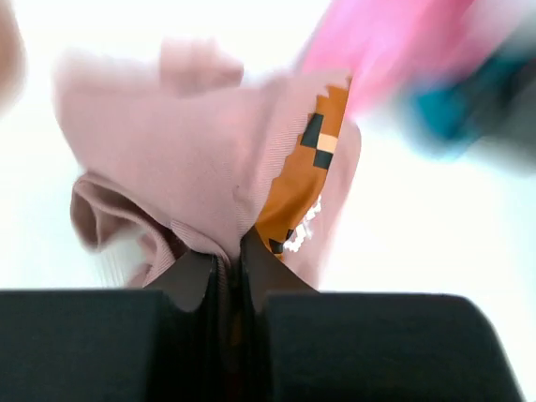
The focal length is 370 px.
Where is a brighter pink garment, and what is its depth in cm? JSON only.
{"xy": [395, 26], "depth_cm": 28.7}
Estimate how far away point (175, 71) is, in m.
0.34
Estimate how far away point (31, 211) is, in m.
0.32
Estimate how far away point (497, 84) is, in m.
0.33
